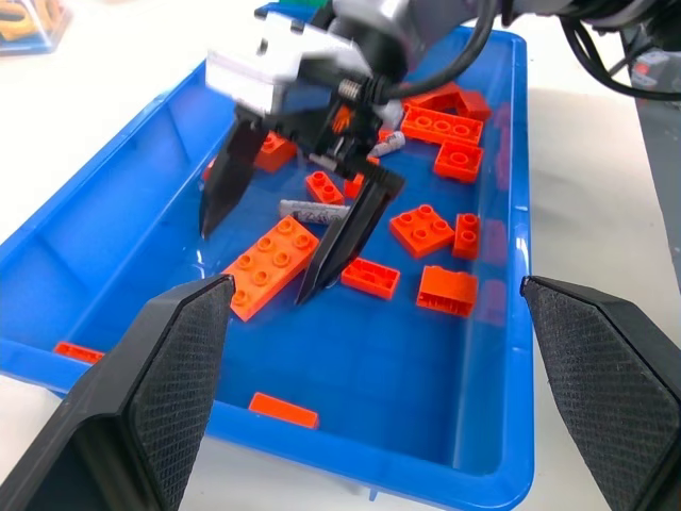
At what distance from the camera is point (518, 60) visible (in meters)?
0.31

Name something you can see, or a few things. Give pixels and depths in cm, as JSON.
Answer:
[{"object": "small silver-grey cylinder battery", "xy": [312, 211], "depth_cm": 26.3}]

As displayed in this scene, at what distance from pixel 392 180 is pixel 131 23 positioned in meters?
0.47

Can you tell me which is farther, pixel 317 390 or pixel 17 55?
pixel 17 55

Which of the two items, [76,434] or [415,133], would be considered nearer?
[76,434]

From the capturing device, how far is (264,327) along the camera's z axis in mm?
226

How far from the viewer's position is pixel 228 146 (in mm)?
239

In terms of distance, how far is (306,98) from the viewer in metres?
0.19

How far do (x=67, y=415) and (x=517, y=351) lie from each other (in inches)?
5.58

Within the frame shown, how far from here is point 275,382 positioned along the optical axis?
0.21m

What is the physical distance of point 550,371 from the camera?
9.0 centimetres

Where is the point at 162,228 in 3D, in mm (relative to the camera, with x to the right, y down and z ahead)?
(-111, -19, 263)

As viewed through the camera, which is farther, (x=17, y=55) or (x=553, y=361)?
(x=17, y=55)

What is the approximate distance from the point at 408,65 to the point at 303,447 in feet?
0.60

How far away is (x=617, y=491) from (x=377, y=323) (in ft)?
0.53

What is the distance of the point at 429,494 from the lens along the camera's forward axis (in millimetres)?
124

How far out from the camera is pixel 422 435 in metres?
0.19

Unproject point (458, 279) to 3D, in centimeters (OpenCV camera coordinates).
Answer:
(6.6, 1.1, 23.1)
